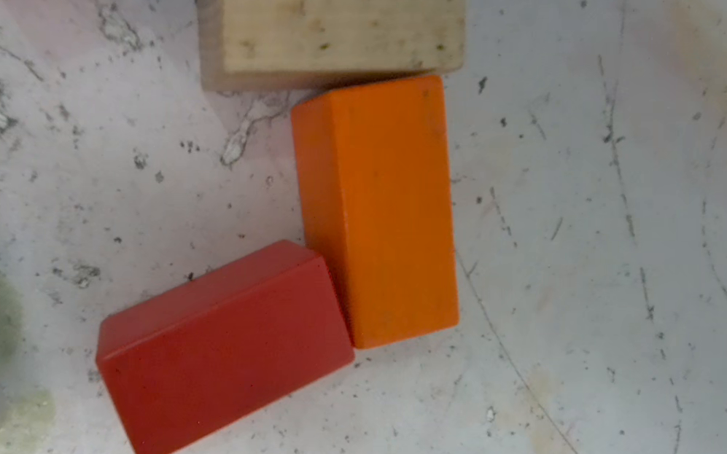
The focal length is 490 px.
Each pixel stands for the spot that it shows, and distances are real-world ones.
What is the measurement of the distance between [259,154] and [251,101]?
14 mm

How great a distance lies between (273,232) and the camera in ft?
0.468

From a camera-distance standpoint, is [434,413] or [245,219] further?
[434,413]

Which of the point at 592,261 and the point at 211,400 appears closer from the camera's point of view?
the point at 211,400

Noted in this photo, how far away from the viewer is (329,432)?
0.518ft

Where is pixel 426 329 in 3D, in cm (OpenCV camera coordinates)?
(1.4, 2.5, 13.4)

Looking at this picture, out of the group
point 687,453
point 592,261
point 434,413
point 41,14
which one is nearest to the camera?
point 41,14

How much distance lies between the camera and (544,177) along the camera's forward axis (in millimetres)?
186

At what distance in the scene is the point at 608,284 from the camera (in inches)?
8.04

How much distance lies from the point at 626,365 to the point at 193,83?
0.600 ft

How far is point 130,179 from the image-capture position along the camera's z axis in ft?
0.399

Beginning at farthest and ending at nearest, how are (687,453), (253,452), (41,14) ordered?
(687,453) → (253,452) → (41,14)

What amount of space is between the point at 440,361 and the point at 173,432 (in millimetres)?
96

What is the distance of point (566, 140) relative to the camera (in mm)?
188

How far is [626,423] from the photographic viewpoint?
21.7 centimetres

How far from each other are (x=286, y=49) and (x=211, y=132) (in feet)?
0.115

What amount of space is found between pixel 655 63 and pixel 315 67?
13.8 centimetres

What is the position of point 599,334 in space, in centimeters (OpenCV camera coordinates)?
(7.9, 3.7, 20.5)

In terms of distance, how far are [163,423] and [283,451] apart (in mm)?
56

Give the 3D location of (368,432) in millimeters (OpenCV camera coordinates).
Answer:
(0, 63, 165)

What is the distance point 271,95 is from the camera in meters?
0.138

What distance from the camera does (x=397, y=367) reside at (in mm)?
167

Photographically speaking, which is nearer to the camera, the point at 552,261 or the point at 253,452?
the point at 253,452
